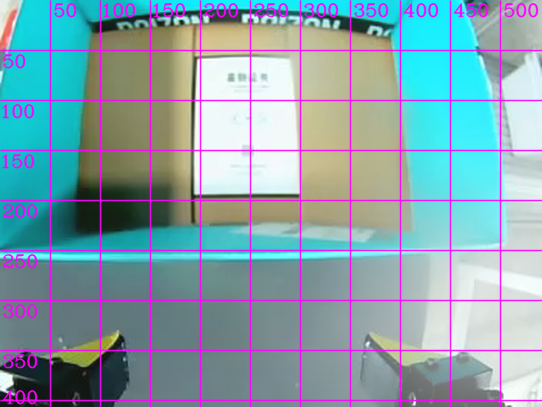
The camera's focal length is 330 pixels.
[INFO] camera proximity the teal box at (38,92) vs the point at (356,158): the teal box at (38,92)
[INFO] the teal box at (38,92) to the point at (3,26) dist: 1478 millimetres
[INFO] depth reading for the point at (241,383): 337 millimetres
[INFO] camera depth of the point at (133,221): 337 millimetres
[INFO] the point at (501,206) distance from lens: 219 millimetres
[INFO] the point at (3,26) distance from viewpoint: 980 millimetres
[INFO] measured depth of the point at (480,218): 243 millimetres
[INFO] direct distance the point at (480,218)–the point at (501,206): 26 millimetres
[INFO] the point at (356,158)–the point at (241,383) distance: 293 millimetres
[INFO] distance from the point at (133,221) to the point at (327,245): 222 millimetres
